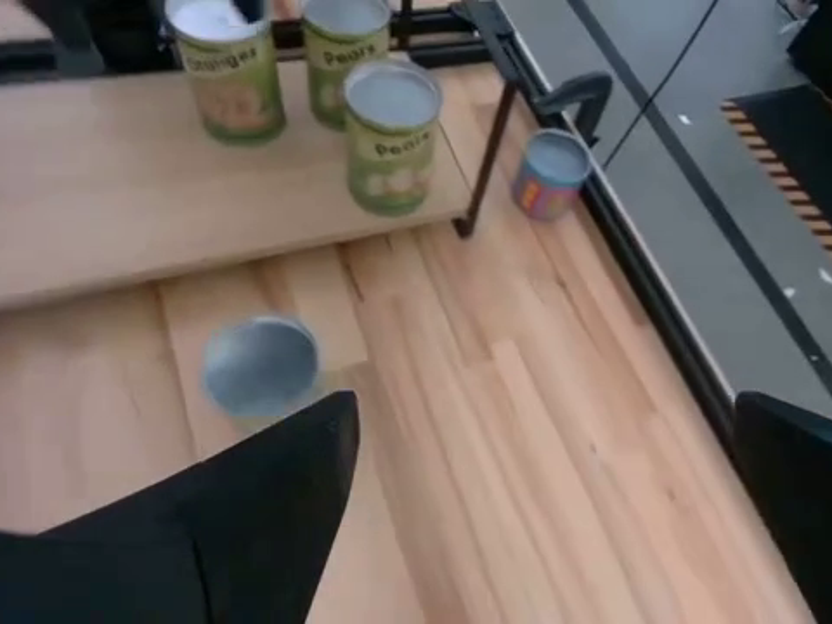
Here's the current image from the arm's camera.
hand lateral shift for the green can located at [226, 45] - Left by 20.0 cm
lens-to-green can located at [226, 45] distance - 38.3 cm
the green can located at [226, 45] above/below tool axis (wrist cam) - Up by 9.5 cm
